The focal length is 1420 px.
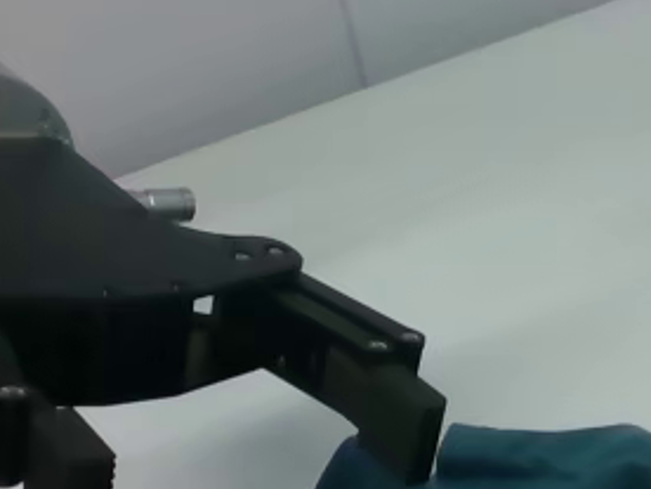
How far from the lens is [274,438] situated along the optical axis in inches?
20.20

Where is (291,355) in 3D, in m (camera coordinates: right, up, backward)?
(-0.008, -0.026, -0.330)

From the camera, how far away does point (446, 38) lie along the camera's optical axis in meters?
0.936

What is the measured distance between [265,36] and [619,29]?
22.1 centimetres

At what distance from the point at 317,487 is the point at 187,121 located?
0.511 metres

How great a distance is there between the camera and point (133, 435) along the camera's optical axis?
1.784 feet

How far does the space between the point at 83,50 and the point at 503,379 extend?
460 millimetres

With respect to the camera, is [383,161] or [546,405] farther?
[383,161]

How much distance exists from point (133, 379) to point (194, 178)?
1.596 ft

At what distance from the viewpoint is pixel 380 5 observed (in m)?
0.917

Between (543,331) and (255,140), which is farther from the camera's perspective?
(255,140)

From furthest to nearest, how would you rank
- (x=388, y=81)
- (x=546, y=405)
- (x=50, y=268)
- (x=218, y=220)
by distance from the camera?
1. (x=388, y=81)
2. (x=218, y=220)
3. (x=546, y=405)
4. (x=50, y=268)

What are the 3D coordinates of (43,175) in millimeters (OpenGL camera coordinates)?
(-70, 17, -364)

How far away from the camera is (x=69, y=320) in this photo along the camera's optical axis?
1.003 feet

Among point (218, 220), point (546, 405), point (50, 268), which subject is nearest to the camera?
point (50, 268)

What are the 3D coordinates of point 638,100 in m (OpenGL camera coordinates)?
(0.159, 0.074, -0.724)

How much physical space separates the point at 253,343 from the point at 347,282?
28.8 cm

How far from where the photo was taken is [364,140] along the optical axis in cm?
78.2

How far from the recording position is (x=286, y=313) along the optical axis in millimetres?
326

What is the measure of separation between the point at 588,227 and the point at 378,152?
7.10 inches

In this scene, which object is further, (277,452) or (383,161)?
(383,161)

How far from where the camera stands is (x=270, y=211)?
72.1cm

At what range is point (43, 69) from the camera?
87.7 cm
